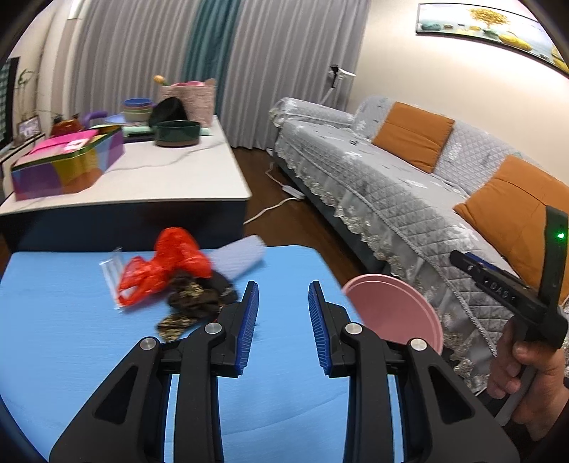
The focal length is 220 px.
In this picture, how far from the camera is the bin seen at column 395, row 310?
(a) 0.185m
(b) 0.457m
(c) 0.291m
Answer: (b) 0.457m
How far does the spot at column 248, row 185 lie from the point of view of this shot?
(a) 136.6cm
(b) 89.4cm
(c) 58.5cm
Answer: (a) 136.6cm
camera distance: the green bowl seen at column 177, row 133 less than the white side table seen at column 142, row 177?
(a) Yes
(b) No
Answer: (b) No
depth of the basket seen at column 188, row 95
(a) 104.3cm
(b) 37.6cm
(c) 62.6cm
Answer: (c) 62.6cm
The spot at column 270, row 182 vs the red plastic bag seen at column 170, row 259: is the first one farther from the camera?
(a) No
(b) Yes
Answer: (b) Yes
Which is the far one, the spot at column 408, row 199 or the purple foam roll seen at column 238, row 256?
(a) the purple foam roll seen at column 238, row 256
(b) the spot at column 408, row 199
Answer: (b) the spot at column 408, row 199
